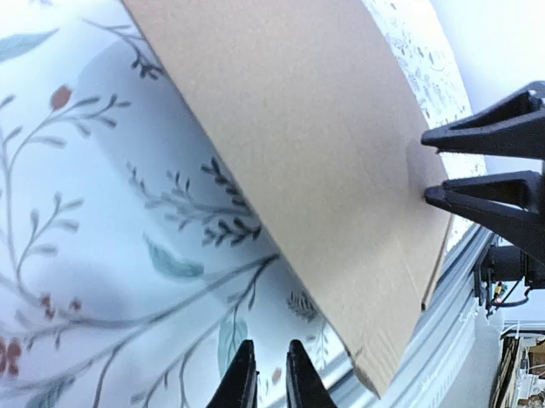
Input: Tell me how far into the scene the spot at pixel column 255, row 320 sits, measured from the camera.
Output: The depth is 13 cm.
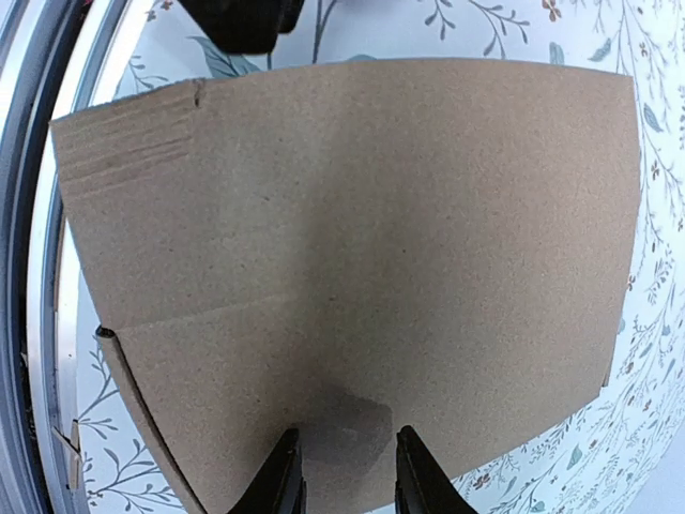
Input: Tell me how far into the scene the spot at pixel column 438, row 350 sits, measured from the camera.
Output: The depth is 10 cm.
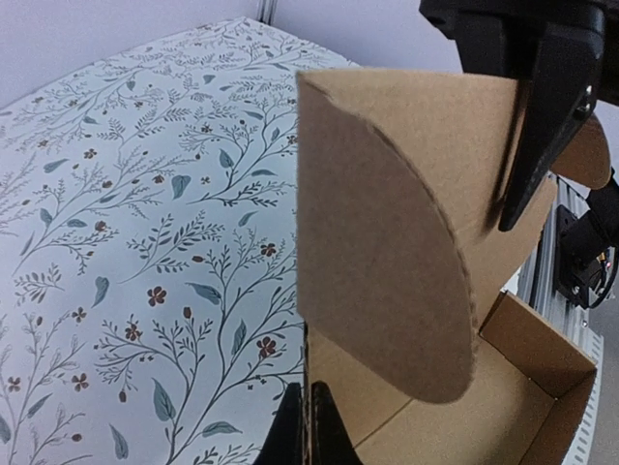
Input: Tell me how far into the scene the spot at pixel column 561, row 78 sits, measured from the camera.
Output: The depth is 8 cm.
